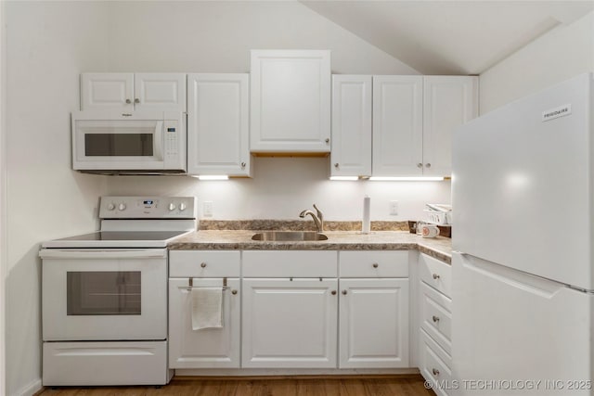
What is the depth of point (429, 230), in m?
2.096
